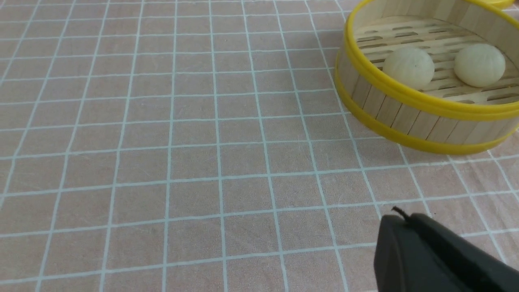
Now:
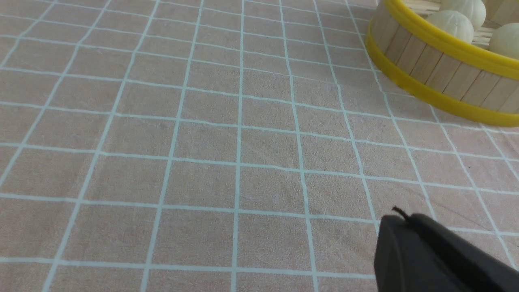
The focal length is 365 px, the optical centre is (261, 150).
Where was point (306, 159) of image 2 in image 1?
[284, 238]
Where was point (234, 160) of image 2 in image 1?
[220, 255]
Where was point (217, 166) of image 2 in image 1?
[206, 263]
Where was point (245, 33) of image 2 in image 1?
[218, 95]
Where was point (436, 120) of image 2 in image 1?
[404, 161]
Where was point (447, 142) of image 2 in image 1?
[414, 187]
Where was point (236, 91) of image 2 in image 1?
[216, 172]
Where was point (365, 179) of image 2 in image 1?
[338, 248]
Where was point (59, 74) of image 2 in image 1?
[56, 191]
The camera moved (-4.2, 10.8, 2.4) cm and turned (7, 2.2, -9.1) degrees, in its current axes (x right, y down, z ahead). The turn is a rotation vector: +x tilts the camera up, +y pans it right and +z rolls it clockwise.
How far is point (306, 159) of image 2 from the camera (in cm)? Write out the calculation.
In image 1: (284, 238)
Lens distortion: small
Without the rotation = (284, 238) rotated by (-7, -2.2, 9.1) degrees = (252, 288)
Disparity in y = 288 - 159 = 129 px
Pixels from centre = 288 - 150 = 138 px
Depth = (focal length * move down - pixels from centre * move ahead) / disparity = (365 * 10.8 - 138 * 2.4) / 129 = (3942 - 331.2) / 129 = 3610.8 / 129 = 28.0 cm
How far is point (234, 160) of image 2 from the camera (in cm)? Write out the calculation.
In image 1: (220, 255)
Lens distortion: small
Without the rotation = (220, 255) rotated by (-7, -2.2, 9.1) degrees = (183, 296)
Disparity in y = 296 - 160 = 136 px
Pixels from centre = 296 - 150 = 146 px
Depth = (focal length * move down - pixels from centre * move ahead) / disparity = (365 * 10.8 - 146 * 2.4) / 136 = (3942 - 350.4) / 136 = 3591.6 / 136 = 26.4 cm
